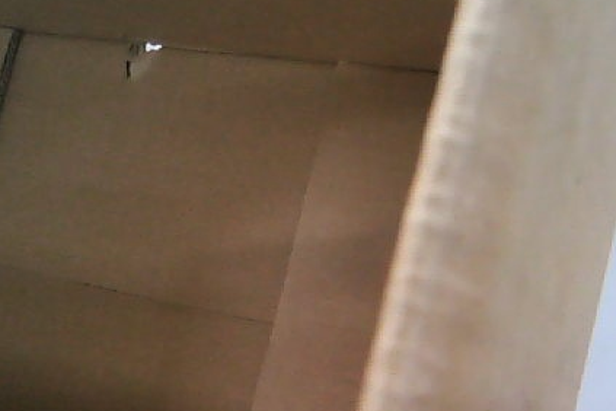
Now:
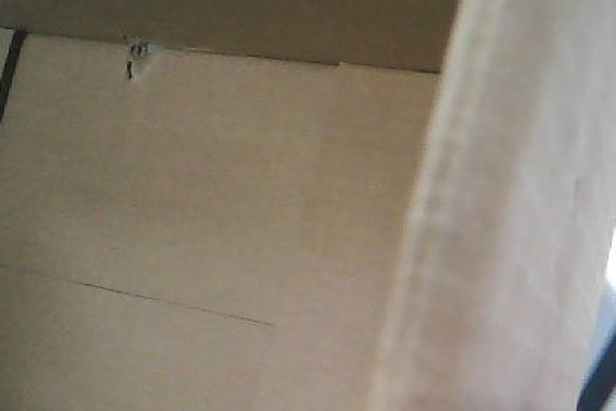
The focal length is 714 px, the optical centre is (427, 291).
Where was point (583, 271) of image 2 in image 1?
[585, 274]
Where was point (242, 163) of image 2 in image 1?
[246, 166]
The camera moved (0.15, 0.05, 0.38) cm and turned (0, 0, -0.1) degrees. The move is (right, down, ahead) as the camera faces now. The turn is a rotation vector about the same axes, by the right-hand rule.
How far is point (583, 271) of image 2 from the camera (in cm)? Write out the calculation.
Match in image 1: (585, 274)
Lens distortion: small
Corrected for the turn = (585, 274) rotated by (0, 0, 0.1) degrees = (585, 274)
Disparity in y = 274 - 271 = 3 px, too small to triangulate
Estimated depth: about 16.0 cm
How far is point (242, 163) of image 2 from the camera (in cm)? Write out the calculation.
Match in image 1: (246, 166)
Lens distortion: small
Corrected for the turn = (246, 166) rotated by (0, 0, 0.1) degrees = (246, 166)
Disparity in x = 246 - 242 = 4 px, too small to triangulate
Estimated depth: about 36.0 cm
